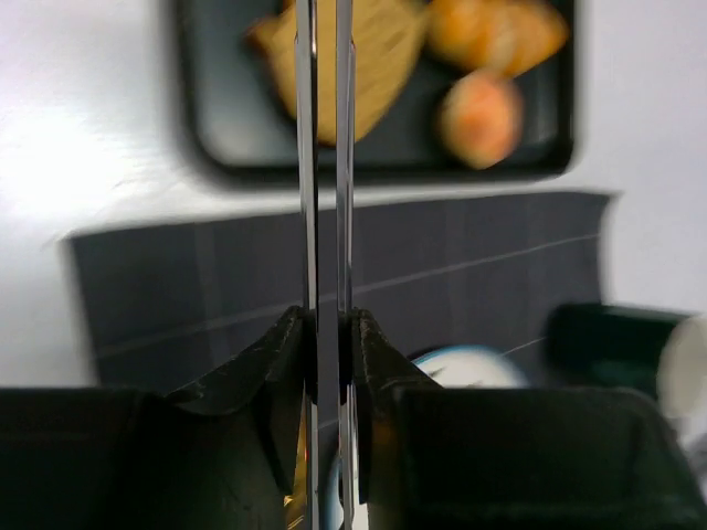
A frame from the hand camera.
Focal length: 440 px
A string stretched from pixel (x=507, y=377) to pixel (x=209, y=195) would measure 0.292 m.
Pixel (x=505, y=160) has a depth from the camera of 0.375 m.
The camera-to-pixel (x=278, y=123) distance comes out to 0.272 m.
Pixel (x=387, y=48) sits 0.281 m from the camera.
